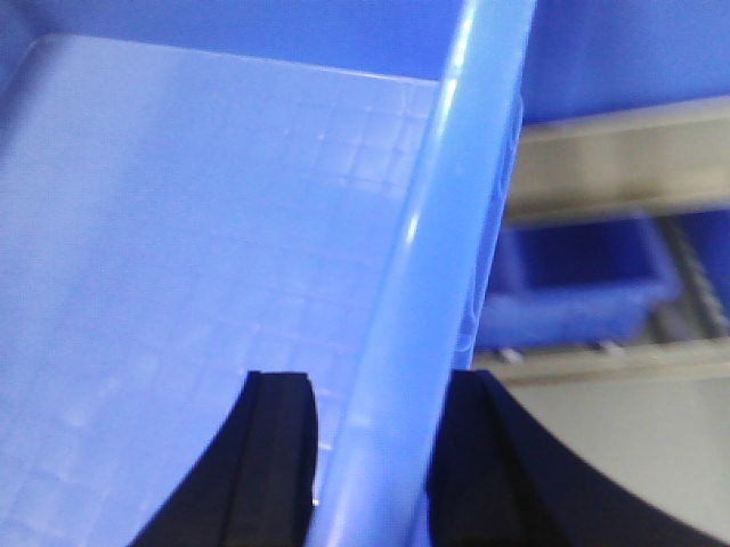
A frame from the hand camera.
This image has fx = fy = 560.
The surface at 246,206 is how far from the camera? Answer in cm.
Roughly 29.4 cm from the viewpoint.
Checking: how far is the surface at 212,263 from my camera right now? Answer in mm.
I'd estimate 280 mm.
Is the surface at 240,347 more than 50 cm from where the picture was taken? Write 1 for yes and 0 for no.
0
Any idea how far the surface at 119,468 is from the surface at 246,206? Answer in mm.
About 136 mm apart.
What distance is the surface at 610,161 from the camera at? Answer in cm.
Estimated at 41.5 cm.
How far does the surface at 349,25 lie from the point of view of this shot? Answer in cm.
The surface at 349,25 sits about 29.4 cm away.
